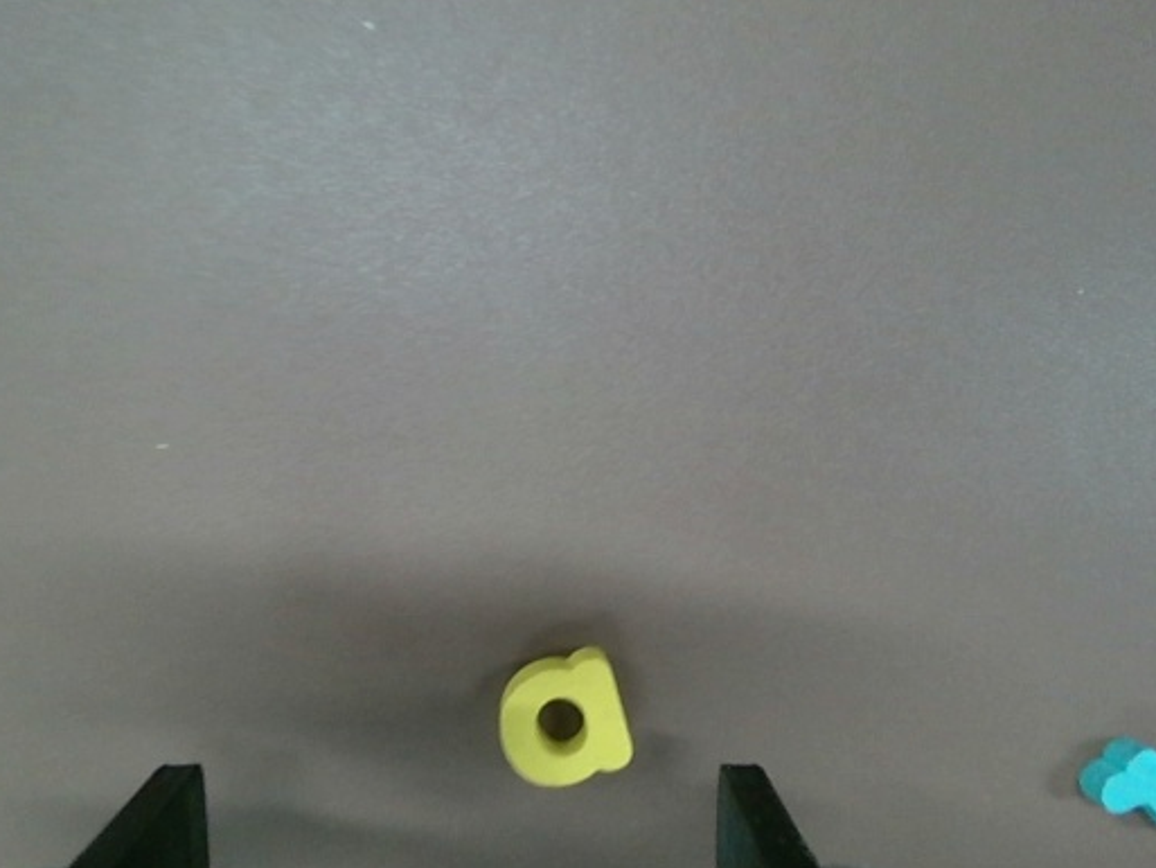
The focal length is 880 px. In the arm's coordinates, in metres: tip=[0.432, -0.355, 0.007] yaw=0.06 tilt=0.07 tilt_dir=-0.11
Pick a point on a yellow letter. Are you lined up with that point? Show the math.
Yellow letter: pixel (580, 679)
Where the gripper would land: (463, 743)
Offset right in the picture ~ 0.024 m
Offset up in the picture ~ 0.016 m
Picture right, in the arm's axes = (cos(yaw), sin(yaw)) = (cos(0.06), sin(0.06)) = (0.998, 0.060)
Picture up, in the arm's axes = (-sin(yaw), cos(yaw)) = (-0.060, 0.998)
Move = offset right * picture right + offset up * picture up = 0.024 * (0.998, 0.060) + 0.016 * (-0.060, 0.998) = (0.023, 0.017) m
Goal = tip + move = (0.432, -0.355) + (0.023, 0.017) = (0.455, -0.338) m
Distance to move = sqrt(0.023**2 + 0.017**2) = 0.029 m
Lined up (within 0.02 m)? 0.029 >= 0.02, so no
